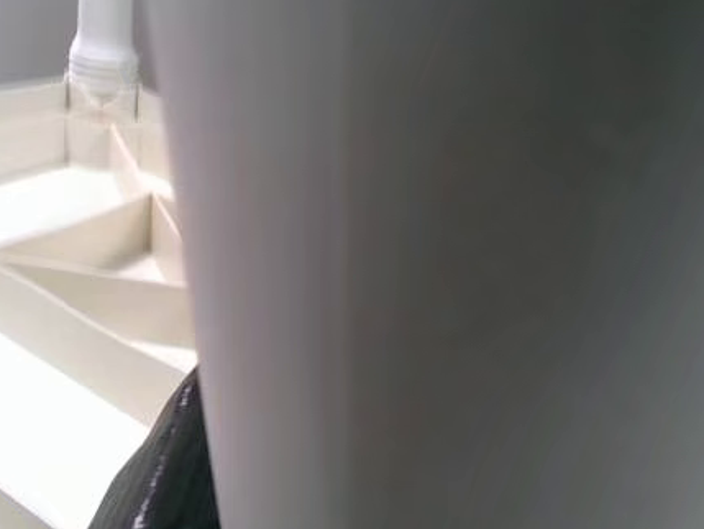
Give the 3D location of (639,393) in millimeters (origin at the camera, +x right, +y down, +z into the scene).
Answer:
(22, 10, 50)

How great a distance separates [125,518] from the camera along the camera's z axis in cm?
6.1

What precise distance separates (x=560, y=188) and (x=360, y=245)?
14 millimetres

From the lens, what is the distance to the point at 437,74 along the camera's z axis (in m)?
0.04

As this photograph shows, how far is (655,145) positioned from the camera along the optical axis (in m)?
0.04

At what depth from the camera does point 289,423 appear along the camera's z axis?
0.06m

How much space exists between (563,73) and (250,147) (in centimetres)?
2.2

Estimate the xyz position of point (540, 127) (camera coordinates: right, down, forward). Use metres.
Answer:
(0.012, -0.009, 0.042)

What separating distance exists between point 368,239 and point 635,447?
2.7cm

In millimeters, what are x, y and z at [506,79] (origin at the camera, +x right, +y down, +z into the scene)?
(10, -11, 42)

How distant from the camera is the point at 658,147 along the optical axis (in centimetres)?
4.3

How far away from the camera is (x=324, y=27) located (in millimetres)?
42

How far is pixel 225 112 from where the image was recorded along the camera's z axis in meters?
0.05

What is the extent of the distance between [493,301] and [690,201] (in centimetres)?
1.5

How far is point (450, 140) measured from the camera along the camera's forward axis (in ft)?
0.14

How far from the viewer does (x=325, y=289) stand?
0.163 ft
